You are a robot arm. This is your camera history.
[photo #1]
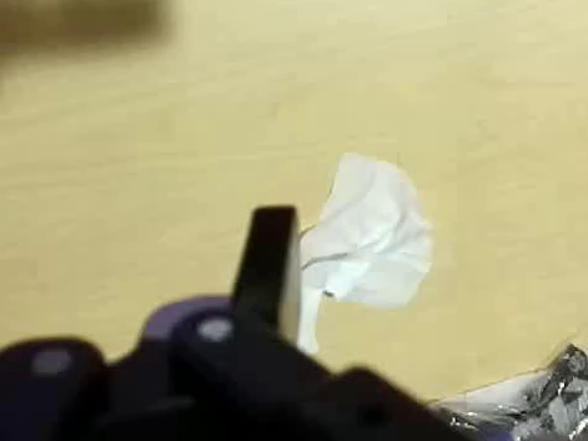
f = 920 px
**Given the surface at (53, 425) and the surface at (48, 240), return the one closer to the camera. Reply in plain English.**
Of the surface at (53, 425) and the surface at (48, 240), the shallower in depth is the surface at (53, 425).

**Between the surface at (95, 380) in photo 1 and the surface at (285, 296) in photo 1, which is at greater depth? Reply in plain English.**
Comparing how far the surface at (95, 380) in photo 1 and the surface at (285, 296) in photo 1 are from the camera, the farther is the surface at (285, 296) in photo 1.

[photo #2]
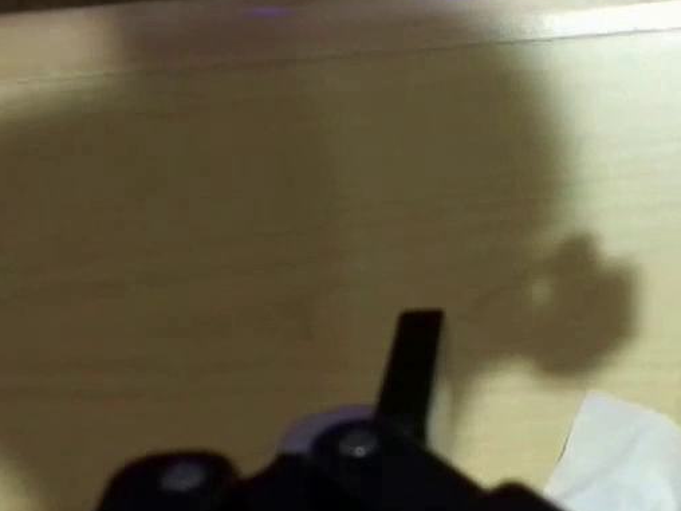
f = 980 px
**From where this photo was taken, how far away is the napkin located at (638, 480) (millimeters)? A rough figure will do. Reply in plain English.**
The camera is separated from the napkin located at (638, 480) by 407mm.

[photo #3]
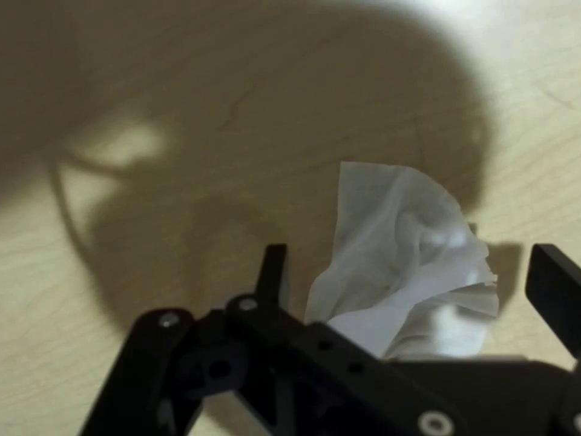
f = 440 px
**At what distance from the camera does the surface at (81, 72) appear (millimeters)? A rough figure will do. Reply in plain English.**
The z-distance from the camera to the surface at (81, 72) is 230mm.

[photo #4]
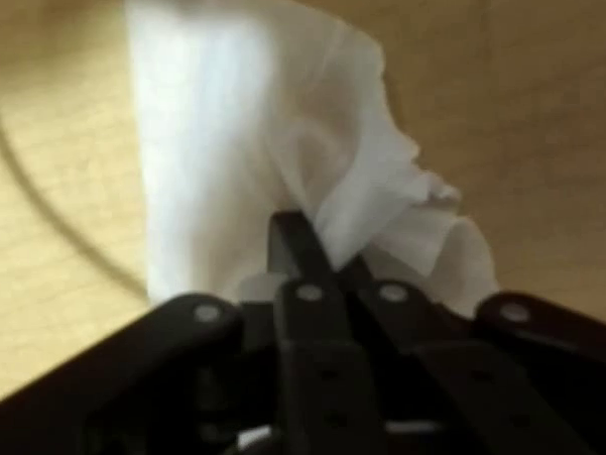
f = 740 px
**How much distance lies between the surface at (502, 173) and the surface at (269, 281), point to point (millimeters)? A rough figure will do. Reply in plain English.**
The surface at (269, 281) lies at a distance from the surface at (502, 173) of about 53mm.

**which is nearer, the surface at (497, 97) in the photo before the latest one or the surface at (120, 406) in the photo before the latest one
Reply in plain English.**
In the comparison between the surface at (497, 97) in the photo before the latest one and the surface at (120, 406) in the photo before the latest one, the closer to the camera is the surface at (120, 406) in the photo before the latest one.

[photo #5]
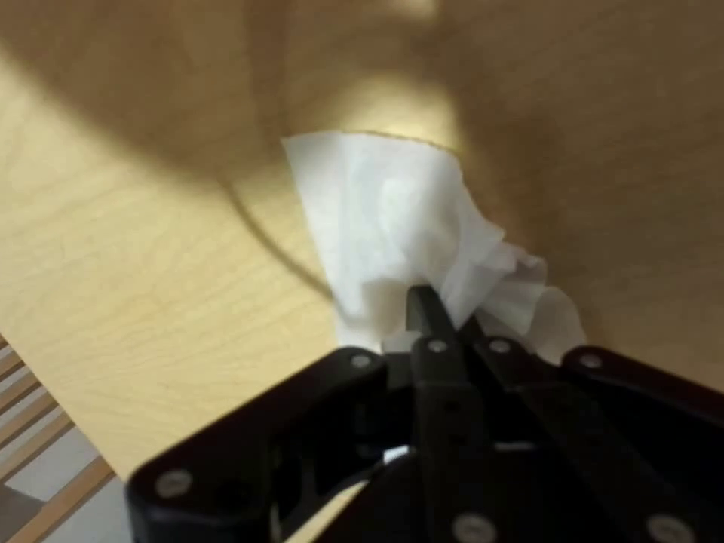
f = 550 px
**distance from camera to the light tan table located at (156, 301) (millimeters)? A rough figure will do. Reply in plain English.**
The scene depth at the light tan table located at (156, 301) is 277mm.

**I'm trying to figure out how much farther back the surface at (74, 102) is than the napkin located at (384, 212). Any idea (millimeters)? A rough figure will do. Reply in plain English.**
The depth gap between the napkin located at (384, 212) and the farther surface at (74, 102) is 61mm.

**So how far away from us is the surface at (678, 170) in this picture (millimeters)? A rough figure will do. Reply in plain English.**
The image puts the surface at (678, 170) at a depth of 130mm.

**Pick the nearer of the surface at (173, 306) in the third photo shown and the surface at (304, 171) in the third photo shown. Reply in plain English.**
Of the surface at (173, 306) in the third photo shown and the surface at (304, 171) in the third photo shown, the shallower in depth is the surface at (304, 171) in the third photo shown.

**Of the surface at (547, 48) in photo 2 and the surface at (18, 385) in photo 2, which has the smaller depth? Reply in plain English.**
Of the surface at (18, 385) in photo 2 and the surface at (547, 48) in photo 2, the one nearer the lens is the surface at (547, 48) in photo 2.

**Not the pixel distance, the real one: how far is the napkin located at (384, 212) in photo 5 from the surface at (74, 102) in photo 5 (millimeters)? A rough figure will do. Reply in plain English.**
Measured point to point, the napkin located at (384, 212) in photo 5 and the surface at (74, 102) in photo 5 are 148mm apart.

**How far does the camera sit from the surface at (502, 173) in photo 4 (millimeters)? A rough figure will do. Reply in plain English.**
The distance between the lens and the surface at (502, 173) in photo 4 is 161mm.

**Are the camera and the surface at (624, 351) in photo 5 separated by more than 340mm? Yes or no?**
no

